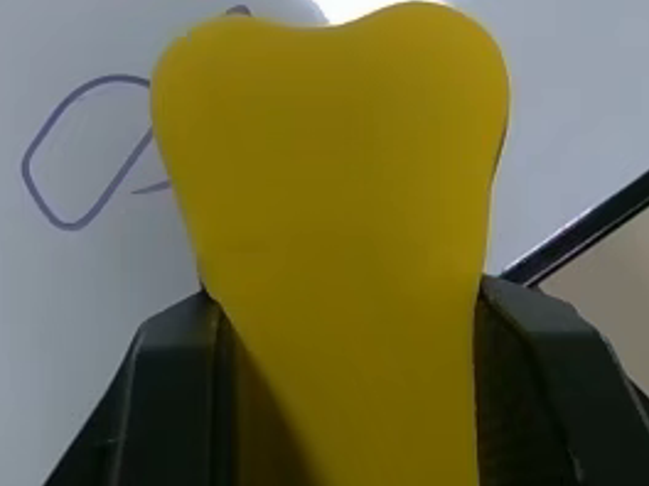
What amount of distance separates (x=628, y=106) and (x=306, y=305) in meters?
0.11

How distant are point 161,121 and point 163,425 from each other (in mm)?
34

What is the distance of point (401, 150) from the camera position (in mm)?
93

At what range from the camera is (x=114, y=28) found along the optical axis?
197 millimetres

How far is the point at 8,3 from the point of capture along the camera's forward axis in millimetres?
200

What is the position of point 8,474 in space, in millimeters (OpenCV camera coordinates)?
(-65, 48, 195)

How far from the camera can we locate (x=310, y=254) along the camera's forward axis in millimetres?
92

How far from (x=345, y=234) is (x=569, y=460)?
0.104ft

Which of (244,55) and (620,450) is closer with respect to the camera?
(620,450)

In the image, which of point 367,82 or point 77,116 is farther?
point 77,116

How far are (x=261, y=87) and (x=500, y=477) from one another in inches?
1.67

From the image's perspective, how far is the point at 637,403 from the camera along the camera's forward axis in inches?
2.98

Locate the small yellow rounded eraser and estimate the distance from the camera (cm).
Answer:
(340, 428), 9.4 cm

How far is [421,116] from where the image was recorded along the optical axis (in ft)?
0.31

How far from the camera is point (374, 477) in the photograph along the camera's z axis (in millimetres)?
95

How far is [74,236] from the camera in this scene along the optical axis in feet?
0.64

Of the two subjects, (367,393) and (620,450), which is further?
(367,393)

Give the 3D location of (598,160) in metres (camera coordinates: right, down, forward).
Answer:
(0.050, -0.015, 0.181)
